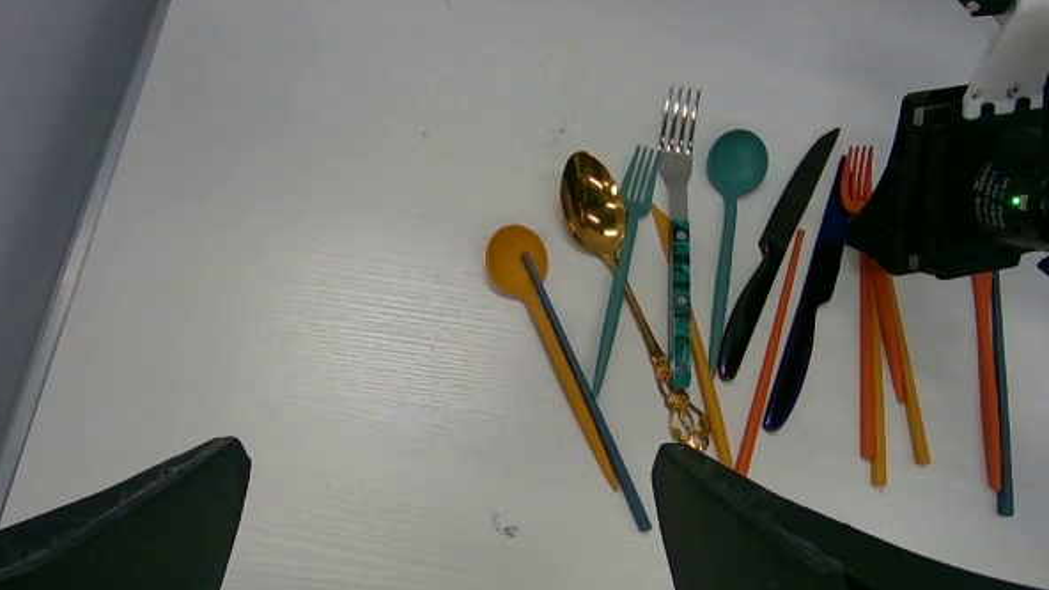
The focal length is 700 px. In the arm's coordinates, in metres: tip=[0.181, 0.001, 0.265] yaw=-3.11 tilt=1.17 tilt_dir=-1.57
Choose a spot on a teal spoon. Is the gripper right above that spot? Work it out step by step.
Teal spoon: at (739, 160)
Where the gripper would land: (430, 533)
Gap right in the picture: about 0.203 m
Gap up in the picture: about 0.247 m
Picture right, in the arm's axes = (cos(yaw), sin(yaw)) = (cos(-3.11), sin(-3.11)) = (-1.000, -0.032)
Picture up, in the arm's axes = (-sin(yaw), cos(yaw)) = (0.032, -1.000)
Move = gap right * picture right + gap up * picture up = 0.203 * (-1.000, -0.032) + 0.247 * (0.032, -1.000) = (-0.195, -0.253) m
Goal = tip + move = (0.181, 0.001) + (-0.195, -0.253) = (-0.014, -0.252) m
Length of the move = sqrt((-0.195)^2 + (-0.253)^2) = 0.319 m
Lined up (within 0.02 m)? 0.319 >= 0.02, so no
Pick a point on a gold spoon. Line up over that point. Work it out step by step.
Gold spoon: at (594, 206)
Where the gripper would land: (430, 533)
Gap right in the picture: about 0.098 m
Gap up in the picture: about 0.202 m
Picture right, in the arm's axes = (cos(yaw), sin(yaw)) = (cos(-3.11), sin(-3.11)) = (-1.000, -0.032)
Picture up, in the arm's axes = (-sin(yaw), cos(yaw)) = (0.032, -1.000)
Move = gap right * picture right + gap up * picture up = 0.098 * (-1.000, -0.032) + 0.202 * (0.032, -1.000) = (-0.092, -0.205) m
Goal = tip + move = (0.181, 0.001) + (-0.092, -0.205) = (0.089, -0.204) m
Length of the move = sqrt((-0.092)^2 + (-0.205)^2) = 0.225 m
Lined up before the move (within 0.02 m)? 0.225 >= 0.02, so no
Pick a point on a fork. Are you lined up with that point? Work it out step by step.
Fork: at (681, 108)
Where the gripper would land: (430, 533)
Gap right in the picture: about 0.170 m
Gap up in the picture: about 0.295 m
Picture right, in the arm's axes = (cos(yaw), sin(yaw)) = (cos(-3.11), sin(-3.11)) = (-1.000, -0.032)
Picture up, in the arm's axes = (-sin(yaw), cos(yaw)) = (0.032, -1.000)
Move = gap right * picture right + gap up * picture up = 0.170 * (-1.000, -0.032) + 0.295 * (0.032, -1.000) = (-0.161, -0.300) m
Goal = tip + move = (0.181, 0.001) + (-0.161, -0.300) = (0.020, -0.299) m
Length of the move = sqrt((-0.161)^2 + (-0.300)^2) = 0.340 m
Lined up (within 0.02 m)? 0.340 >= 0.02, so no
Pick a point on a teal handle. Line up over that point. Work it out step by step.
Teal handle: at (732, 204)
Where the gripper would land: (430, 533)
Gap right in the picture: about 0.199 m
Gap up in the picture: about 0.219 m
Picture right, in the arm's axes = (cos(yaw), sin(yaw)) = (cos(-3.11), sin(-3.11)) = (-1.000, -0.032)
Picture up, in the arm's axes = (-sin(yaw), cos(yaw)) = (0.032, -1.000)
Move = gap right * picture right + gap up * picture up = 0.199 * (-1.000, -0.032) + 0.219 * (0.032, -1.000) = (-0.192, -0.225) m
Goal = tip + move = (0.181, 0.001) + (-0.192, -0.225) = (-0.011, -0.224) m
Length of the move = sqrt((-0.192)^2 + (-0.225)^2) = 0.296 m
Lined up before the move (within 0.02 m)? 0.296 >= 0.02, so no
